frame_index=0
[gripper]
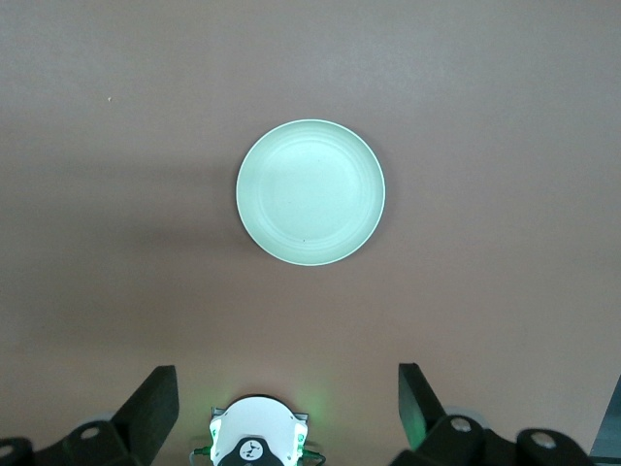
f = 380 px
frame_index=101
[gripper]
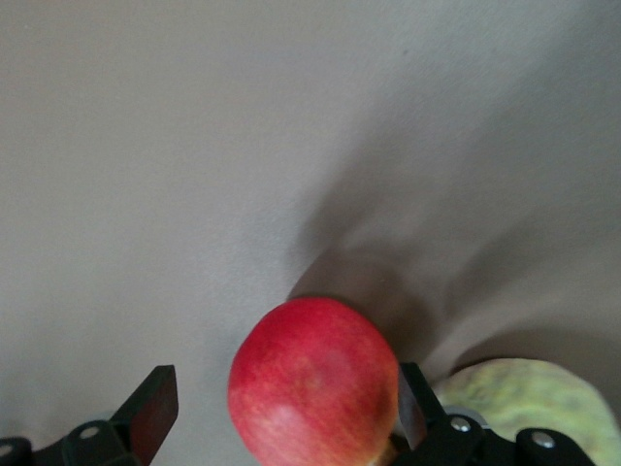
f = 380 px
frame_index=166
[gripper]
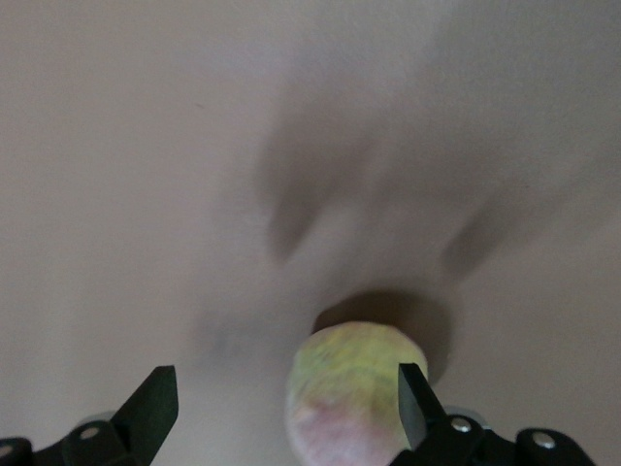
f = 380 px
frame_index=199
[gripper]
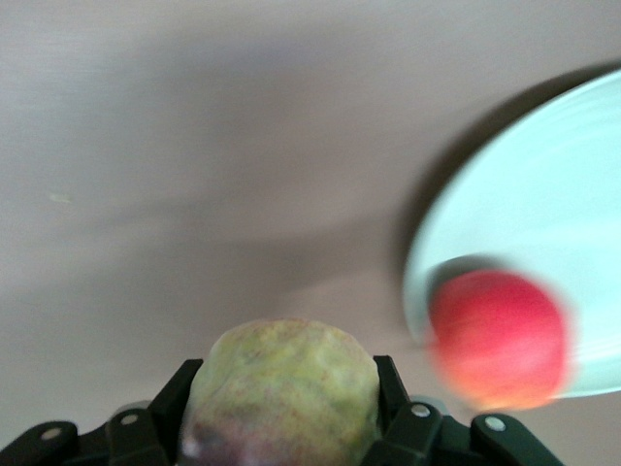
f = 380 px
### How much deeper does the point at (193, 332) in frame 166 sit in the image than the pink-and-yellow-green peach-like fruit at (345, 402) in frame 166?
~6.2 cm

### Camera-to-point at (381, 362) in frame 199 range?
~14.6 cm

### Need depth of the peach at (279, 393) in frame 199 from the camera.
~11.1 cm

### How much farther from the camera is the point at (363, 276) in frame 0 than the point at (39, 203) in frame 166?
42.6 cm

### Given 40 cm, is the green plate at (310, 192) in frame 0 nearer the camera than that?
no

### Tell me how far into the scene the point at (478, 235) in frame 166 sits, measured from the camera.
~17.4 cm

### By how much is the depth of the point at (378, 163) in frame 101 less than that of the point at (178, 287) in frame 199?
9.6 cm

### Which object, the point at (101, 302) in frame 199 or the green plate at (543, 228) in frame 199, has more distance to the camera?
the point at (101, 302) in frame 199

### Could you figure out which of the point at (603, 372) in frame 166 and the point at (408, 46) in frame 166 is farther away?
the point at (603, 372) in frame 166

